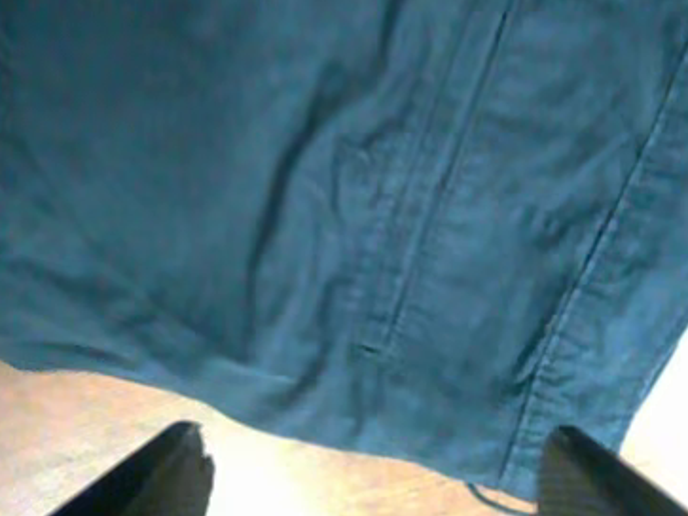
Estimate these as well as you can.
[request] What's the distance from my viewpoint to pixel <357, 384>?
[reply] 26.4 centimeters
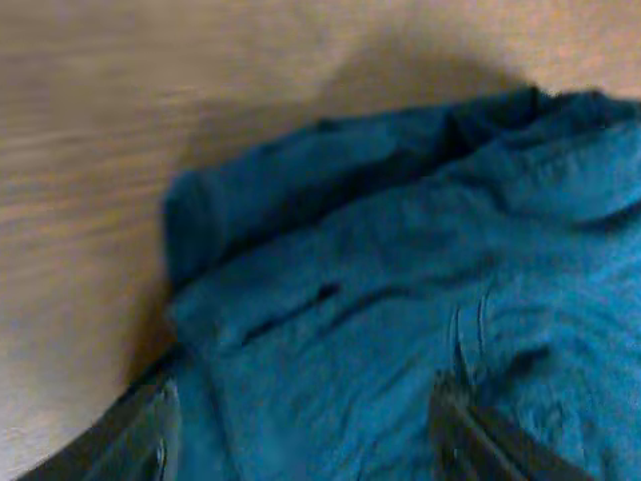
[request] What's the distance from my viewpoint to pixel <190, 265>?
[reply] 16.8 centimeters
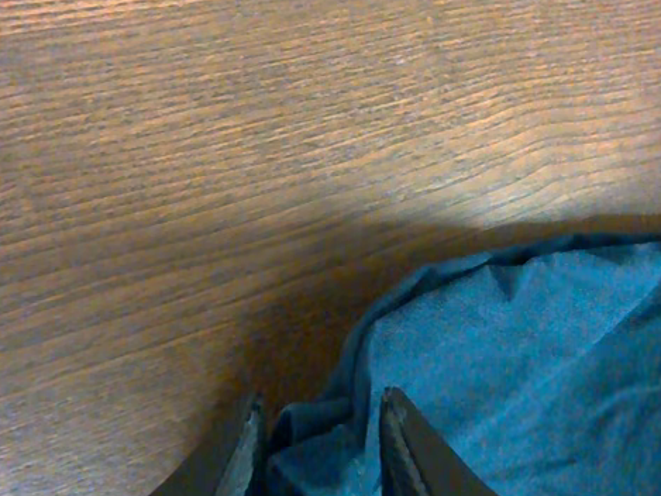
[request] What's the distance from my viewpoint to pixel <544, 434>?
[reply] 19.7 centimeters
